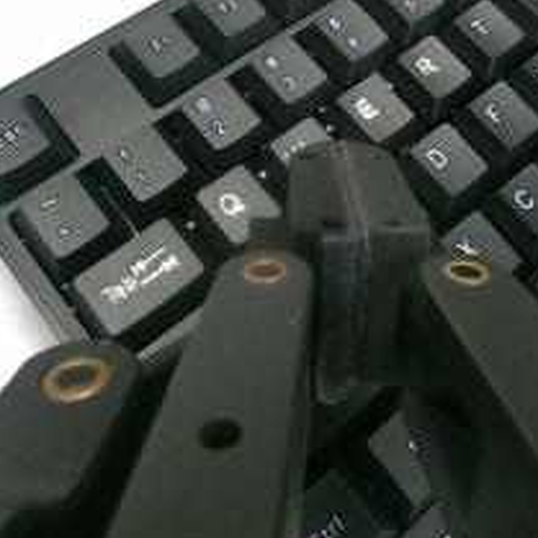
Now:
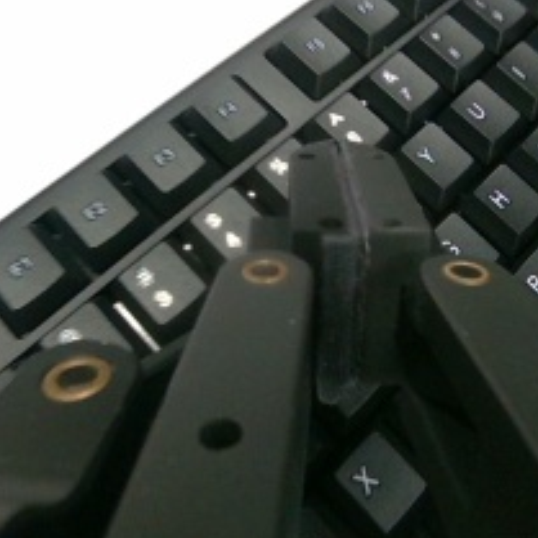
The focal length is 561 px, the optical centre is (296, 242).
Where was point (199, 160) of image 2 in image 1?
out of view
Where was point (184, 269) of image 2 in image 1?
[308, 61]
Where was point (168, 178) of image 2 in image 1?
out of view
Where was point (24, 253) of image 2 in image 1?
[164, 35]
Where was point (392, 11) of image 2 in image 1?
out of view
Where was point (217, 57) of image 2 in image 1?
out of view
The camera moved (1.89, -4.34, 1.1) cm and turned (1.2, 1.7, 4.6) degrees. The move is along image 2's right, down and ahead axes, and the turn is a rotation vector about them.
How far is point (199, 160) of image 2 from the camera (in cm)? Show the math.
Match in image 1: out of view, so can't triangulate
Depth ≈ 12.4 cm
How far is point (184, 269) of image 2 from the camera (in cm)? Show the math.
Match in image 1: (308, 61)
Lens distortion: small
Without the rotation = (308, 61) rotated by (-1.2, -1.7, -4.6) degrees = (277, 74)
Shift in y = 74 - 269 = -195 px
Pixels from centre = 74 - 242 = -168 px
Depth = (focal length · move down - pixels from centre · move ahead) / shift = (561 · (-4.34) - (-168) · 1.1) / (-195) = (-2434.74 - (-184.8)) / (-195) = -2249.94 / (-195) = 11.5 cm
